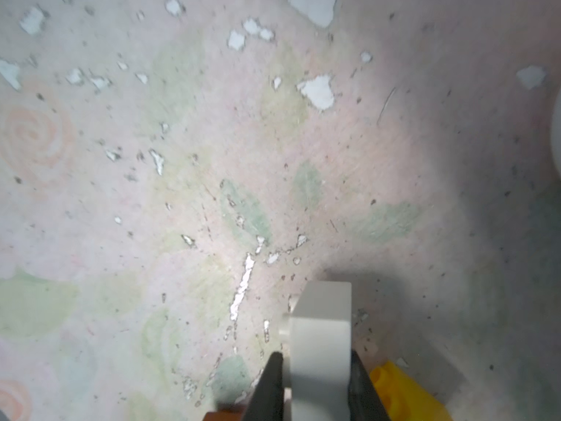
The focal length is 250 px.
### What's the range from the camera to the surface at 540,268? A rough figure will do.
From where the picture was taken, the surface at 540,268 is about 0.10 m away.

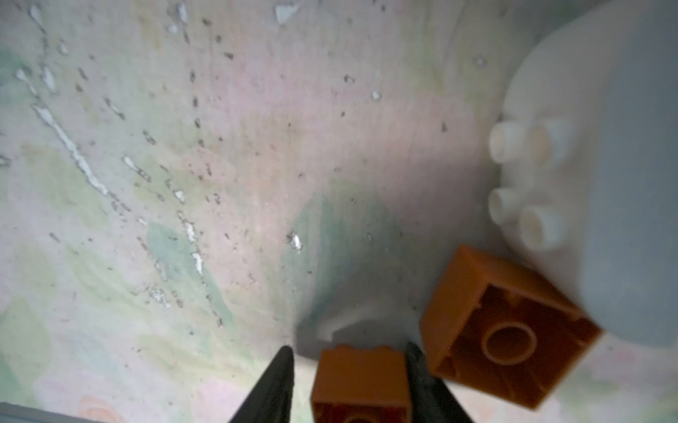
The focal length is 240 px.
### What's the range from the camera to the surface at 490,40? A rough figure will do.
From where the picture was taken, the surface at 490,40 is about 0.06 m away.

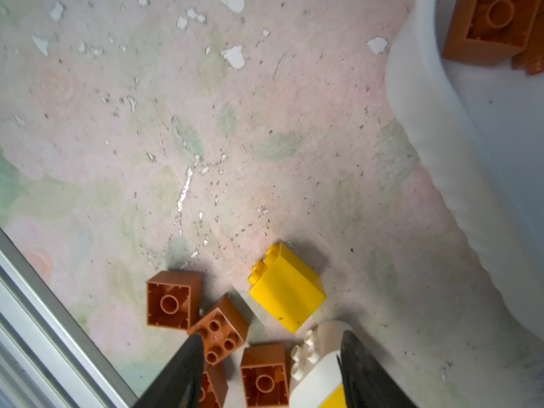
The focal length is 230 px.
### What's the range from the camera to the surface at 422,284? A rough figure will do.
From where the picture was taken, the surface at 422,284 is about 0.17 m away.

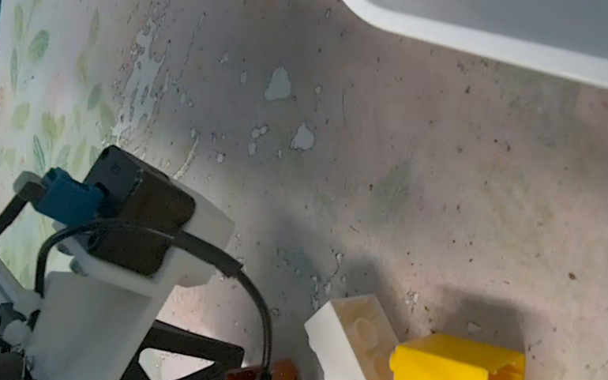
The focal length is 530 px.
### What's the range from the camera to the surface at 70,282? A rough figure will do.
From where the picture was taken, the surface at 70,282 is about 0.20 m away.

